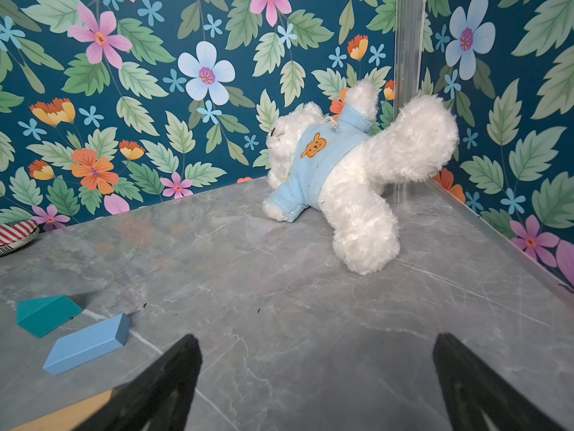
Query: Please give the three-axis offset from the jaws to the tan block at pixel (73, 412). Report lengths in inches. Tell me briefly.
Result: 7.2 inches to the left, 4.8 inches down and 1.5 inches forward.
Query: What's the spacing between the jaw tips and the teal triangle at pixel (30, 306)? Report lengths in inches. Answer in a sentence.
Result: I'd put it at 13.9 inches.
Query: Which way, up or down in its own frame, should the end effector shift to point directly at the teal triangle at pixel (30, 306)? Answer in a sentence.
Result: In the gripper's own frame, the vertical direction toward the teal triangle at pixel (30, 306) is down.
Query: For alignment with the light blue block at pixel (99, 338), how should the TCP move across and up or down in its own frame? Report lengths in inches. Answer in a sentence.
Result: It's 8.0 inches to the left and 4.7 inches down.
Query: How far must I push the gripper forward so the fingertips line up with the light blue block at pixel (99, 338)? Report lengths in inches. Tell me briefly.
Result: 3.7 inches forward.
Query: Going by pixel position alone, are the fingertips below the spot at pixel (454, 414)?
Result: No.
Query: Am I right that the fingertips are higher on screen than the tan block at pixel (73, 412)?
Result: Yes.
